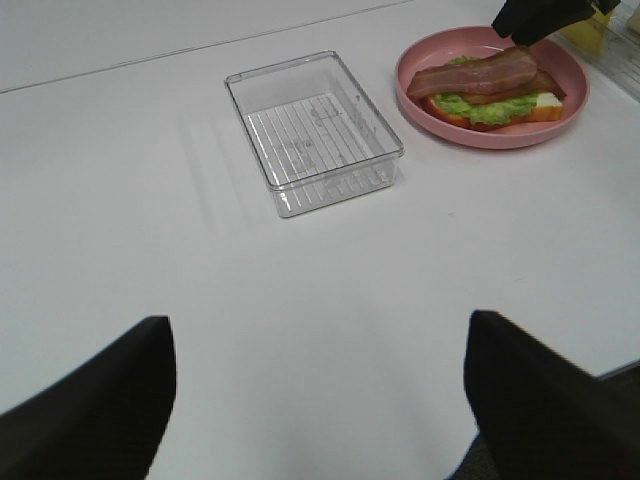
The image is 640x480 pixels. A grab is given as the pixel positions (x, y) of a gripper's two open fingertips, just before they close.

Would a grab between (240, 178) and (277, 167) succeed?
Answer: Yes

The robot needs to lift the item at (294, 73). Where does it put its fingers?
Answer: [[342, 124], [387, 113]]

